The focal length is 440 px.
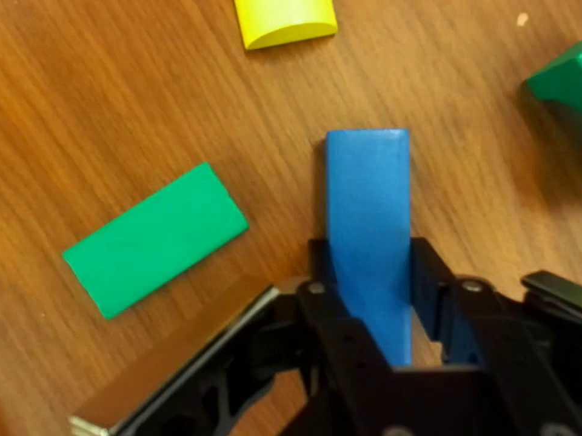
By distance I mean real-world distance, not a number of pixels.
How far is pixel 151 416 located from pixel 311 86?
0.133 metres

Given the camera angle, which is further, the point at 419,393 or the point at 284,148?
the point at 284,148

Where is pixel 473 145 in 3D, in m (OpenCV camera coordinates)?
(0.074, -0.029, 0.179)

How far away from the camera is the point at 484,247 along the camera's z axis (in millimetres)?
180

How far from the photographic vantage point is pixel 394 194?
6.25 inches

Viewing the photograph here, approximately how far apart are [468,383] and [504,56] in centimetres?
14.3

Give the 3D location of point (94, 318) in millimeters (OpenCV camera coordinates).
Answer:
(-75, 39, 172)

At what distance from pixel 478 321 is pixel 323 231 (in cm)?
8.2

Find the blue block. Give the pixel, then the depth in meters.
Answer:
(367, 188), 0.159 meters

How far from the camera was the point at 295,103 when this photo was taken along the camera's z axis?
0.175m

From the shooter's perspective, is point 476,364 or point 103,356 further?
point 103,356

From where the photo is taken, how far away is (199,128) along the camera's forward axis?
0.572 ft

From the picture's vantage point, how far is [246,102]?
0.573 ft

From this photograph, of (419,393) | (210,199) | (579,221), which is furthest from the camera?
(579,221)

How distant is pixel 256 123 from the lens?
0.175 metres

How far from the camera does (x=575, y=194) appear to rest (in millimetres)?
182

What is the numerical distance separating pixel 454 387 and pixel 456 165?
110mm

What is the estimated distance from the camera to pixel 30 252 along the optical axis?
0.169m
